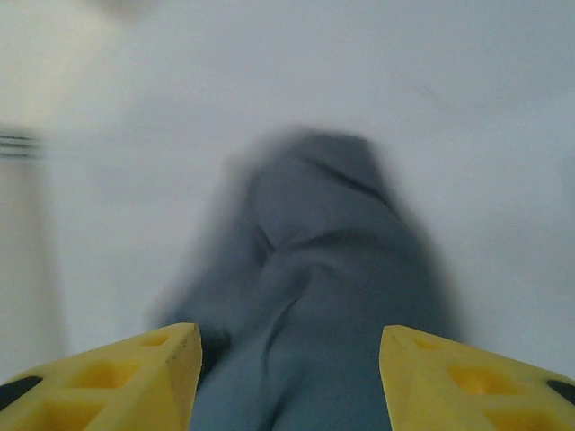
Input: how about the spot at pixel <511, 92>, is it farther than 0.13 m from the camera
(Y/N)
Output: Y.
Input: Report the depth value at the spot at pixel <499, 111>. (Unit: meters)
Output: About 0.182 m.
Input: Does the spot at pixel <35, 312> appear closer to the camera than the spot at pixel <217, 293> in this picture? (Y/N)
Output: N.
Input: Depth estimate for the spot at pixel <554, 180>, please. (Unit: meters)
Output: About 0.170 m.
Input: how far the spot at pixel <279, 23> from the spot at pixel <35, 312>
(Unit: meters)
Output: About 0.694 m.
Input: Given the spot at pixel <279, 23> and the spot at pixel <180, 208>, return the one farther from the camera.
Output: The spot at pixel <180, 208>.
